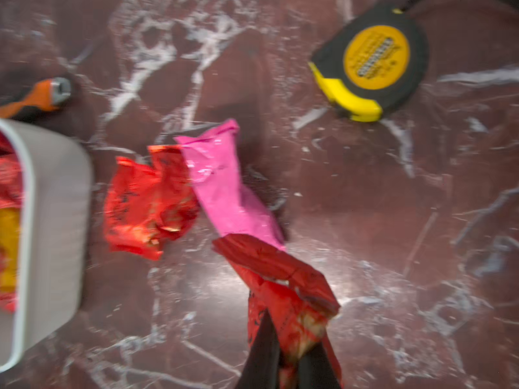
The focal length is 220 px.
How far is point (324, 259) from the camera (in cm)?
21.1
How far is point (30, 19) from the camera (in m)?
0.253
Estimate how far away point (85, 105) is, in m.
0.249
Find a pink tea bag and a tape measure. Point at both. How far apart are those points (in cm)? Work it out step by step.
Pink tea bag: at (237, 213), depth ~ 17.4 cm
Tape measure: at (369, 65), depth ~ 15.5 cm
Gap across the image ~ 13.9 cm
Depth gap = 17.4 - 15.5 = 1.9 cm
Distance = sqrt(gap across the image**2 + depth gap**2) = sqrt(13.9**2 + 1.9**2) = 14.0 cm
